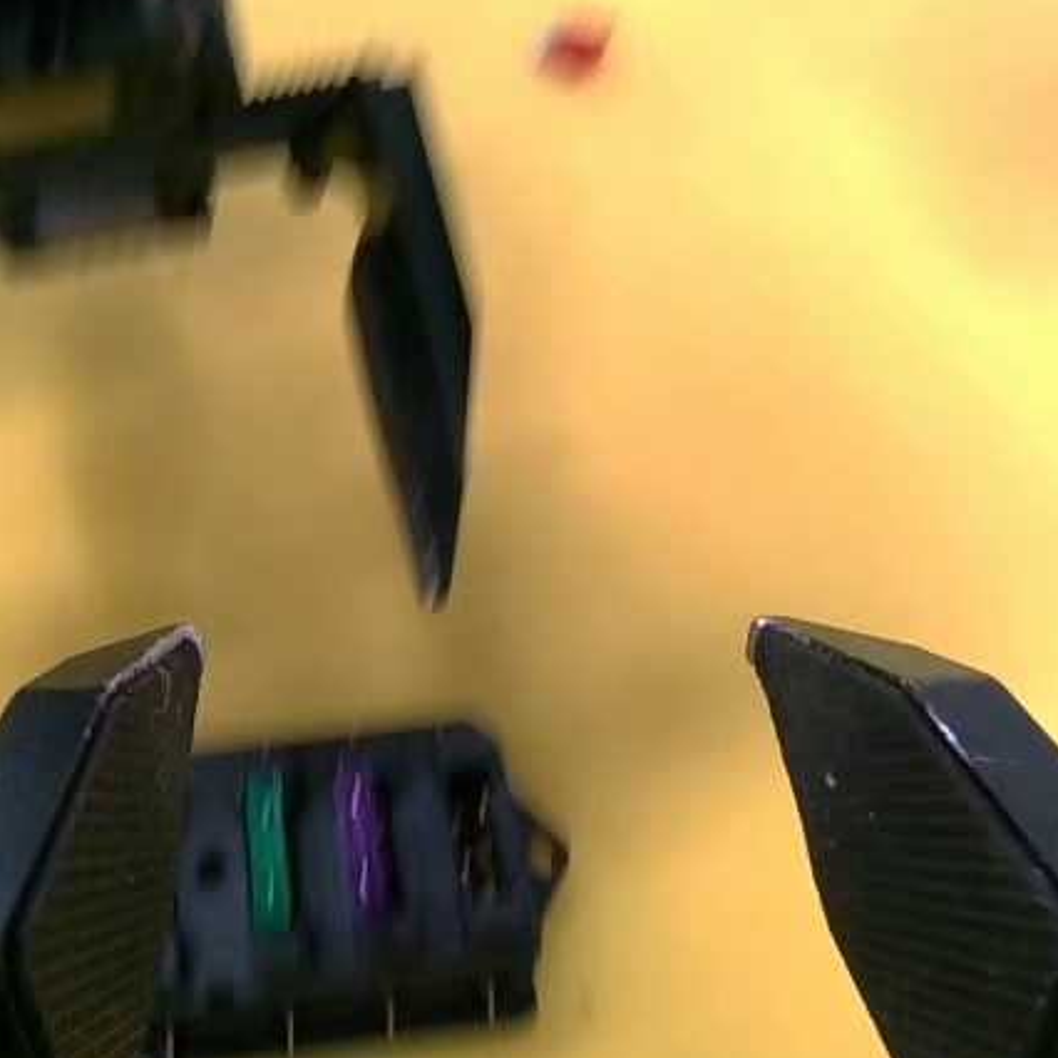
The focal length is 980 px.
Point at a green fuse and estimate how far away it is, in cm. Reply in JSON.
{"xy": [262, 798], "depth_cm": 15.1}
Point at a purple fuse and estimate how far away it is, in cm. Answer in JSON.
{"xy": [361, 835], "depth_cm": 14.8}
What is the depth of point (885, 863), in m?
0.079
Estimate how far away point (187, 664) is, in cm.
11.0
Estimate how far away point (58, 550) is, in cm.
19.4
